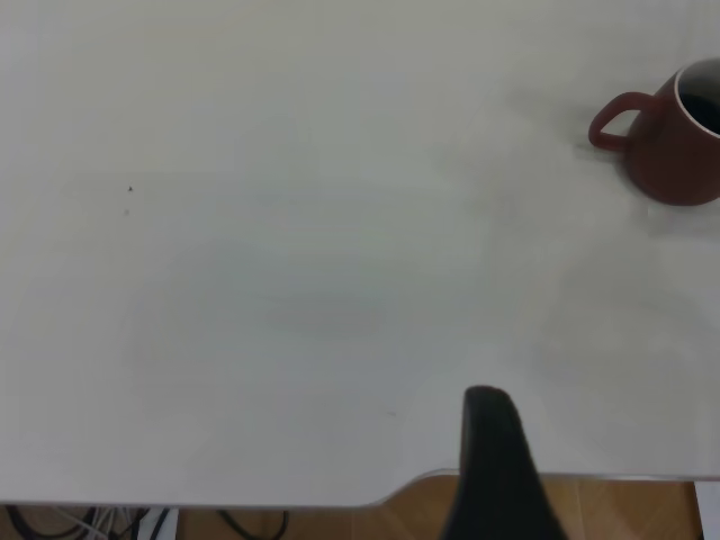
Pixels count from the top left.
(1) For this image, is the camera closer to the surface at (484, 19) or not, when compared with the table located at (280, 249)?
Solution: no
(2) Judging by depth only, is the surface at (29, 462) nearer to the viewer than the surface at (255, 267)?
Solution: yes
(3) Tell me the distance between the camera and the red cup located at (673, 146). (Unit: inches) Roughly is fine.
Solution: 20 inches
(4) Can you tell me whether the surface at (73, 392) or the surface at (639, 272) is closer to the camera?
Solution: the surface at (73, 392)
(5) What's the camera's distance to the surface at (398, 343), in inches? Roughly is fine.
Solution: 20 inches
(6) Using depth, how far is the surface at (29, 462) from the red cup located at (673, 146), in inches? Roughly is fine.
Solution: 20 inches
(7) What depth would a depth sensor at the camera report for the surface at (324, 410), in inches? Roughly is fine.
Solution: 19 inches
